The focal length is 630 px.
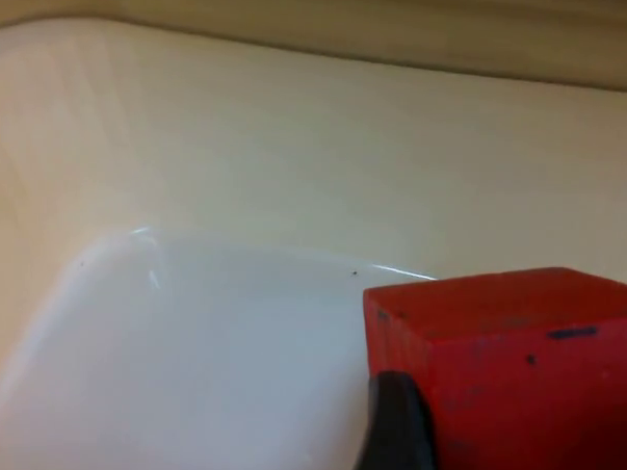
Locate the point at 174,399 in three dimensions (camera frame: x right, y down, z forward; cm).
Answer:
(-6.5, 7.6, 29.3)

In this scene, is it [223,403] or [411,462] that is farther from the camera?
[223,403]

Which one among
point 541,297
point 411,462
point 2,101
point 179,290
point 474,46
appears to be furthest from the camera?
point 179,290

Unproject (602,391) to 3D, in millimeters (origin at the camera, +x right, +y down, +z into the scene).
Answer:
(46, 25, 103)

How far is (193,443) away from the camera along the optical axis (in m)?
0.279

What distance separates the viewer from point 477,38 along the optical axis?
0.235 meters

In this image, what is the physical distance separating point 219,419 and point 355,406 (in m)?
0.062

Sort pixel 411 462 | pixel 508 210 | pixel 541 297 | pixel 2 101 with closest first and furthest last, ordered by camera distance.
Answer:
pixel 411 462
pixel 541 297
pixel 2 101
pixel 508 210

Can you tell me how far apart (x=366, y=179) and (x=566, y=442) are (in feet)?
0.698

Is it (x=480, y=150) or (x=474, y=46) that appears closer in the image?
(x=474, y=46)

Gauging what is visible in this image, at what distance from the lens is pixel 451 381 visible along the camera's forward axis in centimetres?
10.0

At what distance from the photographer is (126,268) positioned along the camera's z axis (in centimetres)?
34.4

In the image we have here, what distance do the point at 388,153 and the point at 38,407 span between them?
19.8cm

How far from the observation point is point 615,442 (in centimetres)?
10.4

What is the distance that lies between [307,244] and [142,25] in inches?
5.38

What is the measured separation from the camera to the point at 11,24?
0.257 meters

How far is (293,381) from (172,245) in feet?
0.357

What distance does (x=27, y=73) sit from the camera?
270 mm

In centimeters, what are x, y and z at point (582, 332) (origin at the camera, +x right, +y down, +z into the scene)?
(4.3, 1.6, 10.2)

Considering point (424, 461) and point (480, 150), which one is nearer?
point (424, 461)

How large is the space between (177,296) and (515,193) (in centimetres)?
17.6

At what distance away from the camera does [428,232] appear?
12.60 inches

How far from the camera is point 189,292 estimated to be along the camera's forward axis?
1.094 ft
